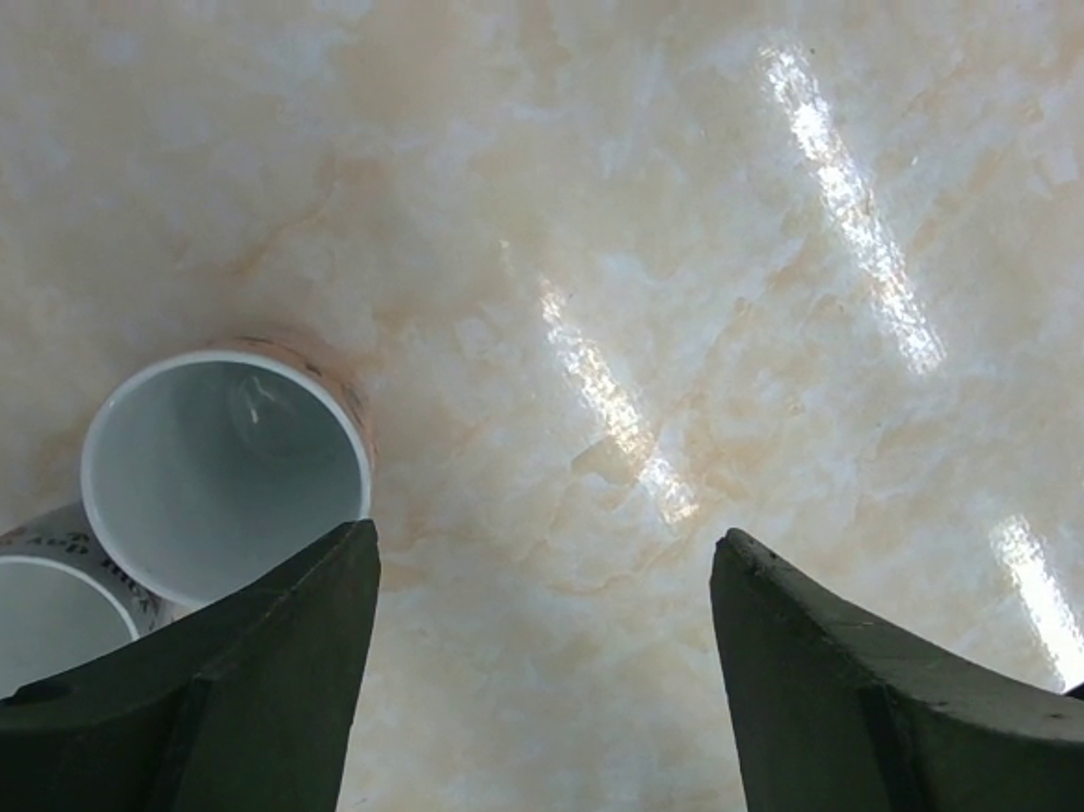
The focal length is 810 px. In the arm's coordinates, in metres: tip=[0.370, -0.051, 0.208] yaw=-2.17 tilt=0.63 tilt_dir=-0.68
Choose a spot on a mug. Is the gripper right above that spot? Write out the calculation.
Mug: pixel (39, 604)
Where the gripper would land: (509, 381)
Error right in the picture ≈ -0.171 m
Error up in the picture ≈ -0.072 m
Picture right, in the arm's axes = (cos(yaw), sin(yaw)) = (cos(-2.17), sin(-2.17)) = (-0.564, -0.826)
Picture up, in the arm's axes = (-sin(yaw), cos(yaw)) = (0.826, -0.564)
Move = error right × picture right + error up × picture up = -0.171 × (-0.564, -0.826) + (-0.072) × (0.826, -0.564) = (0.037, 0.182) m
New position = tip + move = (0.370, -0.051) + (0.037, 0.182) = (0.407, 0.131) m
Distance to move = √(0.037² + 0.182²) = 0.186 m
Lined up (within 0.02 m)? 0.186 ≥ 0.02, so no
